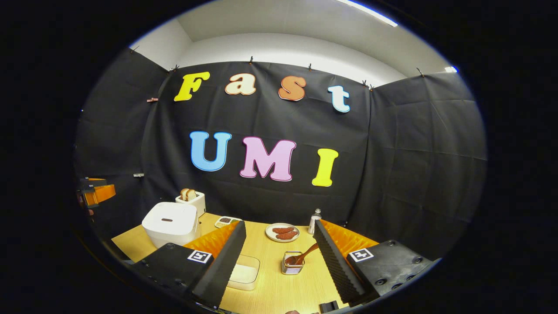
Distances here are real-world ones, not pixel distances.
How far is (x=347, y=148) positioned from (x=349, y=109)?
1.328 feet

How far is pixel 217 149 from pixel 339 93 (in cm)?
112.8

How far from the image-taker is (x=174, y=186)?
864 millimetres

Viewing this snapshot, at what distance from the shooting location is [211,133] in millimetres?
893

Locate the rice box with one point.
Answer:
(244, 271)

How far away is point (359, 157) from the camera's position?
3.312 ft

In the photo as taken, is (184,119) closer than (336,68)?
Yes

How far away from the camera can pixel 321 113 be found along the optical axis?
0.993 meters

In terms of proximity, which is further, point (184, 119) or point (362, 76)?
point (362, 76)

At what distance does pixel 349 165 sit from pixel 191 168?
121.1 centimetres

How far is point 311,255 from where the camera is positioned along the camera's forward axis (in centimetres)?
50.7

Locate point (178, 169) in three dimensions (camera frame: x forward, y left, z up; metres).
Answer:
(0.858, 0.775, -0.081)

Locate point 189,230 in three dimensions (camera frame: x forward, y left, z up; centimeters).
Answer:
(36.1, 32.2, -28.5)

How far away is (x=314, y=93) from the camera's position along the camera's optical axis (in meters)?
0.993

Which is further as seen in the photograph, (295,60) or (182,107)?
(295,60)

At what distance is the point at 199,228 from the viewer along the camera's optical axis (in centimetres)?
50.6

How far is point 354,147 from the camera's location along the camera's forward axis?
1.012 meters

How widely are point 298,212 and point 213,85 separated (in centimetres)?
130.3
